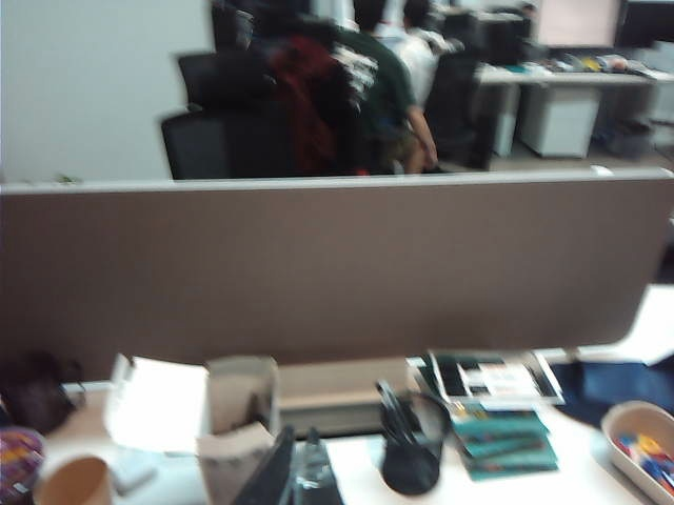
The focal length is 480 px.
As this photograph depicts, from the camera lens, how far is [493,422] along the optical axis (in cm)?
68.6

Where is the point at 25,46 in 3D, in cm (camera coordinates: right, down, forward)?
(-132.6, -85.8, 197.6)

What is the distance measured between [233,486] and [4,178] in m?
2.29

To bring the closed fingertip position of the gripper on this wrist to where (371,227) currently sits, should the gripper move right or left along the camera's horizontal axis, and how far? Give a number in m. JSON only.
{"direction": "right", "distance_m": 0.045}

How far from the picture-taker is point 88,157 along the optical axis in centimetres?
222.5

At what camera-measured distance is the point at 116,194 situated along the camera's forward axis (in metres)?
0.62

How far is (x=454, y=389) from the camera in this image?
70.1 cm

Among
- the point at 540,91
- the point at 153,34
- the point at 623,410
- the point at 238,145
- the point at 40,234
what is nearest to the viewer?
the point at 40,234

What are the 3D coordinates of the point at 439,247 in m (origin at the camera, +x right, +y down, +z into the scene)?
(0.141, -0.009, 0.716)

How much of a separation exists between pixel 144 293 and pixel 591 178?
66.6 centimetres

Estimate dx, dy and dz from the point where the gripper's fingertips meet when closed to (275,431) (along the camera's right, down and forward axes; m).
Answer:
(-0.070, 0.162, 0.444)

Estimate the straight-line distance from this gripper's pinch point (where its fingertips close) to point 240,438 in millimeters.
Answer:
434

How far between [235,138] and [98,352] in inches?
44.81

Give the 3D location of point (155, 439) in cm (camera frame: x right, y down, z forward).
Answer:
(-19.4, 18.9, 48.9)

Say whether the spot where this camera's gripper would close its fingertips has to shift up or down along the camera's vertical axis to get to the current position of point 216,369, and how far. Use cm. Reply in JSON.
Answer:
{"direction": "down", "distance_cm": 10.1}

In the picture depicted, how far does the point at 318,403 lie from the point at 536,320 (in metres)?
0.39

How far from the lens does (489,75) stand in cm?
351.3

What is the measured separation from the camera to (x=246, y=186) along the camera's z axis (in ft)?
2.09

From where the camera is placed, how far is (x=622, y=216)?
2.402ft

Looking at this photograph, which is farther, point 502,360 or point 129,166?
point 129,166

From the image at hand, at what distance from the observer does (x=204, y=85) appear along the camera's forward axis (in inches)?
63.97

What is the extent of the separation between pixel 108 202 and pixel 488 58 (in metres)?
3.61

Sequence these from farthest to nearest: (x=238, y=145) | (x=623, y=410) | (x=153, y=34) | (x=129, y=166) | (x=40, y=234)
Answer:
(x=129, y=166) > (x=153, y=34) > (x=238, y=145) > (x=623, y=410) > (x=40, y=234)

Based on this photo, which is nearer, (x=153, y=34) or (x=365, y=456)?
(x=365, y=456)

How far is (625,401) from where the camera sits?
2.333 ft

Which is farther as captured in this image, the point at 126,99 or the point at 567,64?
the point at 567,64

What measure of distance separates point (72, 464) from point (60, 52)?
2.02 meters
